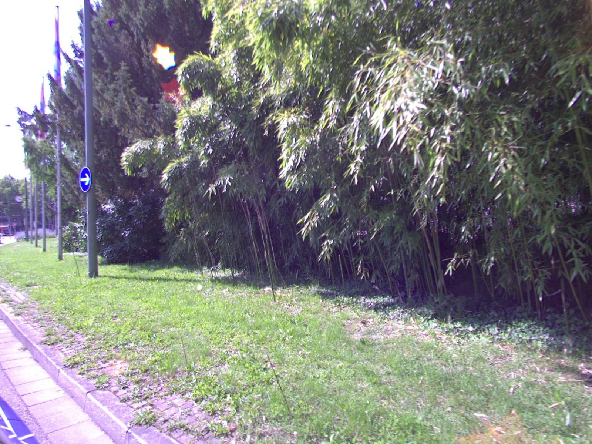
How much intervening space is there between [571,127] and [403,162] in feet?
5.83

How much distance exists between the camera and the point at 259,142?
6.44 meters

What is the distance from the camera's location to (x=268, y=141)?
6.55 metres

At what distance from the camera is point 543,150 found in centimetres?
327

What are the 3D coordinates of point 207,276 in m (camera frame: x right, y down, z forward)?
(-2.10, 1.24, 8.69)

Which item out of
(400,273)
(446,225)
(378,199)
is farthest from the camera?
(400,273)

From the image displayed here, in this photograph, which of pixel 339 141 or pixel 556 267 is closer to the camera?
pixel 556 267

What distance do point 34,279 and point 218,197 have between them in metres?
5.12

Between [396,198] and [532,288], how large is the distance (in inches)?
83.9

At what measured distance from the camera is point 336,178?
5.27m

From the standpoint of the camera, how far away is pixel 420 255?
16.8 ft

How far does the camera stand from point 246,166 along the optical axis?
7617 millimetres

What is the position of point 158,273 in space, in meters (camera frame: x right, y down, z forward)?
(-3.58, 1.30, 9.58)

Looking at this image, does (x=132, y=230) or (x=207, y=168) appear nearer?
(x=207, y=168)

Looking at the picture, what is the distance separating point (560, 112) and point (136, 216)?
36.5 feet

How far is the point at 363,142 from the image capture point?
484 centimetres

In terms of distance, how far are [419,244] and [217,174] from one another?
4789 millimetres

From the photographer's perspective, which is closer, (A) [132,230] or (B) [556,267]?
(B) [556,267]

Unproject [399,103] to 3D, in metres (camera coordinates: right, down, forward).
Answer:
(0.67, -0.75, 2.41)

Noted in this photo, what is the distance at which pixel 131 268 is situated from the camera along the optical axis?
417 inches

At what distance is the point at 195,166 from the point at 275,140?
2.39 m

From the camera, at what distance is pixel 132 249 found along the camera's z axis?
1185cm

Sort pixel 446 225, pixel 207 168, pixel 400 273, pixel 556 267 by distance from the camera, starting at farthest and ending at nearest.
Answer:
pixel 207 168
pixel 400 273
pixel 446 225
pixel 556 267
